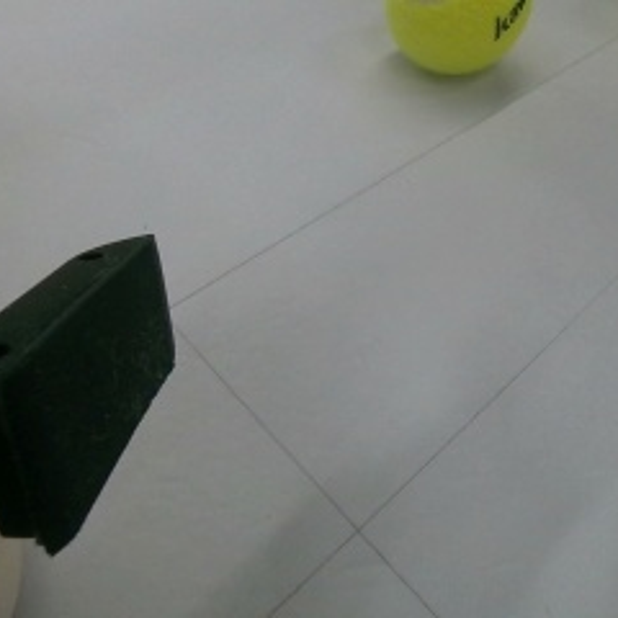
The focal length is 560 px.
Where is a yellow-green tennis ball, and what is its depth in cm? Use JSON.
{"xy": [454, 34], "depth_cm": 23.4}
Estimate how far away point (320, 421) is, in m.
0.155
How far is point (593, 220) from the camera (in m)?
0.211
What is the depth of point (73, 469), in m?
0.070
